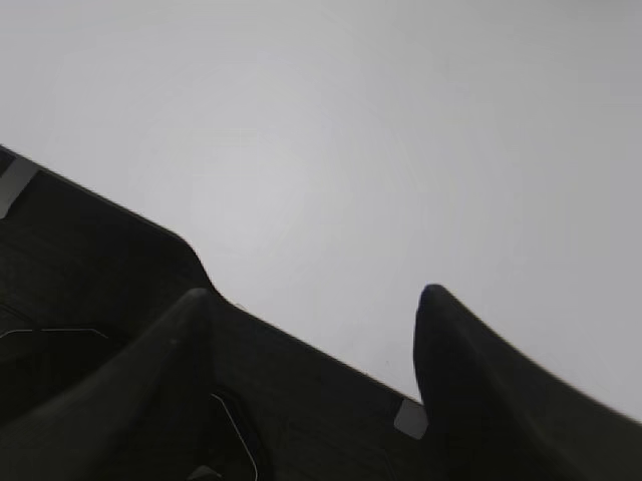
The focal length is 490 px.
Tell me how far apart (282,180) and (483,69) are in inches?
6.95

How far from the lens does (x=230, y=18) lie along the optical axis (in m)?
0.384

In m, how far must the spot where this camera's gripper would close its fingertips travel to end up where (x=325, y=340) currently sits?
0.185

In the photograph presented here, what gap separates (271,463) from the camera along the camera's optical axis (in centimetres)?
92.0

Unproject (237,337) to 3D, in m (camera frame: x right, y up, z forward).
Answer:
(-0.173, -0.233, 0.996)

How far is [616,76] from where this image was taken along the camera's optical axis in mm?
376

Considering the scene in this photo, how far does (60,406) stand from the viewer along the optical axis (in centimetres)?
7.2

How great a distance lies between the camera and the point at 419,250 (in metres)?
0.322

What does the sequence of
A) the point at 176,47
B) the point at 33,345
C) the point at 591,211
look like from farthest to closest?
the point at 33,345, the point at 176,47, the point at 591,211

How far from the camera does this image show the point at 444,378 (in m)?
0.100

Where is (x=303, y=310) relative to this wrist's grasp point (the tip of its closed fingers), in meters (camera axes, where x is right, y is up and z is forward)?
(-0.011, -0.029, 0.184)

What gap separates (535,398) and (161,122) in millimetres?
327

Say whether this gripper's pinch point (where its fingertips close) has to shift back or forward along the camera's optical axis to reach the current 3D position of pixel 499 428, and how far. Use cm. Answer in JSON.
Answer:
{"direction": "back", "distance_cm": 4.7}

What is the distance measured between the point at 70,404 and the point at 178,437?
26mm

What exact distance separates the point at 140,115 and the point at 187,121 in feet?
0.108

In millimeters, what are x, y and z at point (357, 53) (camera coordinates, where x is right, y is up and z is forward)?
(26, 129, 377)

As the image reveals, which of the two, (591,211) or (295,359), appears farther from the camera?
(295,359)

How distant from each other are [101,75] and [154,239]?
0.727 meters

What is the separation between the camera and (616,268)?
32.2 cm

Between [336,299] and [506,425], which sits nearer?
[506,425]

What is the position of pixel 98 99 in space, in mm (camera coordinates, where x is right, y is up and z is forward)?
(-160, 87, 354)

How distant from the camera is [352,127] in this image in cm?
35.3

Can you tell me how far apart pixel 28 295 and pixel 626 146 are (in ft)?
3.470

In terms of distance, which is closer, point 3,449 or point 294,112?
point 3,449

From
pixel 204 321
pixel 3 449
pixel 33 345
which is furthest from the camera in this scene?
pixel 33 345

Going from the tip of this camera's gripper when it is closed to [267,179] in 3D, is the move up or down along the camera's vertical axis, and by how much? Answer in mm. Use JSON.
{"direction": "up", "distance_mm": 54}

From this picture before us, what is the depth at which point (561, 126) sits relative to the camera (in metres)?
0.359
